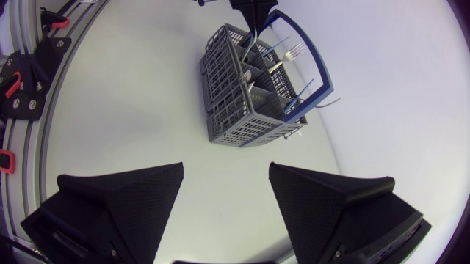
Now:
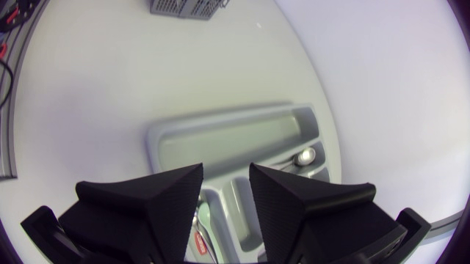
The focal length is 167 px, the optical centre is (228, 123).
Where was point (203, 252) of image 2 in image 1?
out of view
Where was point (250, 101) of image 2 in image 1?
hidden
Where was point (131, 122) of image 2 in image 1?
out of view
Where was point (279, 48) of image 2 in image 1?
[314, 157]
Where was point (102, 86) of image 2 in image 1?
[178, 248]
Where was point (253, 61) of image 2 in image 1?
hidden
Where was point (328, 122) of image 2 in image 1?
hidden
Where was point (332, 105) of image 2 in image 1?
hidden
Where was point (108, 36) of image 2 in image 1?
hidden
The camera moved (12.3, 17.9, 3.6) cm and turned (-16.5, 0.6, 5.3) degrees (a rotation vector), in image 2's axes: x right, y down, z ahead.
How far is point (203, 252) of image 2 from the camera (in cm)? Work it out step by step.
In image 1: out of view, so can't triangulate
Estimated depth ≈ 19.1 cm
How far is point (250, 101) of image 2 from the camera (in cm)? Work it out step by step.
In image 1: hidden, so can't triangulate
Estimated depth ≈ 33.3 cm
